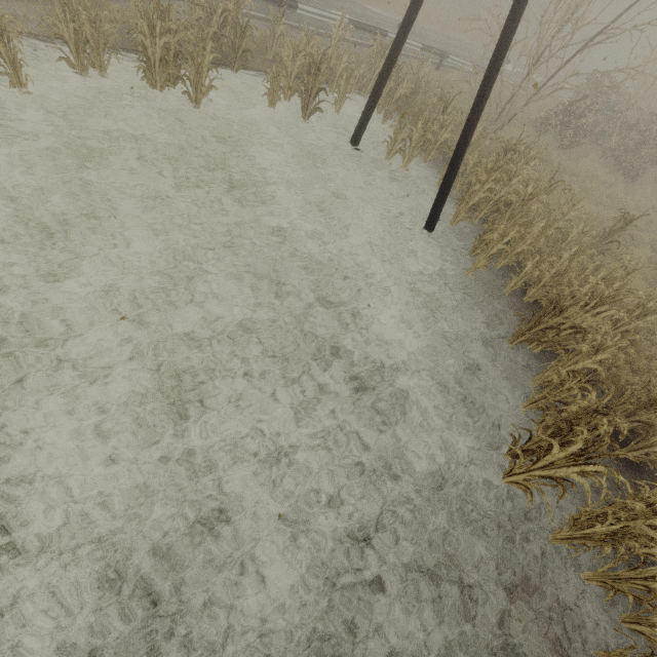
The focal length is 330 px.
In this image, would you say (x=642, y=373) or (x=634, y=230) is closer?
(x=642, y=373)

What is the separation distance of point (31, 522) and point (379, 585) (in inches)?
149

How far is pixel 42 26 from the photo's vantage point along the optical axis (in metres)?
7.64

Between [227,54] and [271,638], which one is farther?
[227,54]

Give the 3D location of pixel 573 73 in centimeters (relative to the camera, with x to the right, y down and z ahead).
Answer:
(732, -763, 982)

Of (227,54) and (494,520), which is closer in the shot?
(494,520)

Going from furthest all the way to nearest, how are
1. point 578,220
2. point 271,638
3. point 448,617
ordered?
point 578,220, point 448,617, point 271,638

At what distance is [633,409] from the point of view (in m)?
6.05

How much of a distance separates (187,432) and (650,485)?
8179mm

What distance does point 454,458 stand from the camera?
5156 millimetres

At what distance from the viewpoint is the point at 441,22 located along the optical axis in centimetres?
2744

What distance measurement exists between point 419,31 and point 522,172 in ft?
61.7

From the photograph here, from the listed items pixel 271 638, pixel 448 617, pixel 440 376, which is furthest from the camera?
pixel 440 376

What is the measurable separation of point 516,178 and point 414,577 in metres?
9.19

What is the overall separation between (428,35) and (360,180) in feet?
67.5

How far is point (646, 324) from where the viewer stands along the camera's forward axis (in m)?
6.99

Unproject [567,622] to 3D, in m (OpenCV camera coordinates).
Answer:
(3.13, 3.86, 4.31)

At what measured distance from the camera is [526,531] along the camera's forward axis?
4848 mm

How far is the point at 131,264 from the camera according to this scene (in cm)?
535

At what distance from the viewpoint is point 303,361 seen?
209 inches

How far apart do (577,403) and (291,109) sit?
1078 cm

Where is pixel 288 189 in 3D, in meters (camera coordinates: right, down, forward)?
(-0.95, -3.33, 7.87)

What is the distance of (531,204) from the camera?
8.20 m
